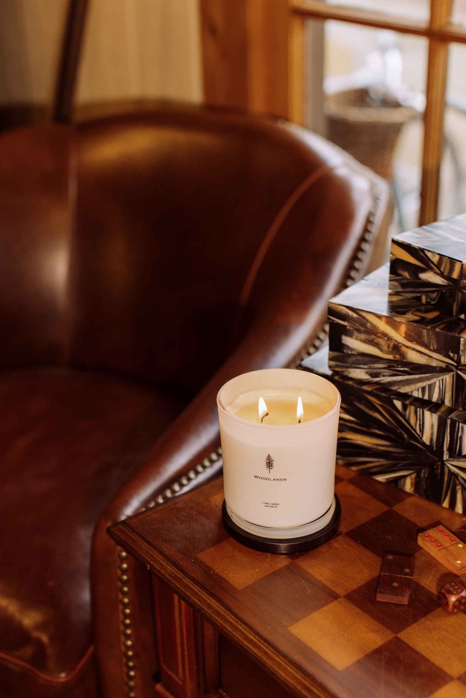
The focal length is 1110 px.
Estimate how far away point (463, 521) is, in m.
0.927
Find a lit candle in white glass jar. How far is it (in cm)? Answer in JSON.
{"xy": [279, 451], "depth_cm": 85.7}
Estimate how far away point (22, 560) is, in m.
1.147
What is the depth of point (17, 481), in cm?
124.6
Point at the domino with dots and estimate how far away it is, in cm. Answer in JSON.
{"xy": [396, 578], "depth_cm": 85.7}
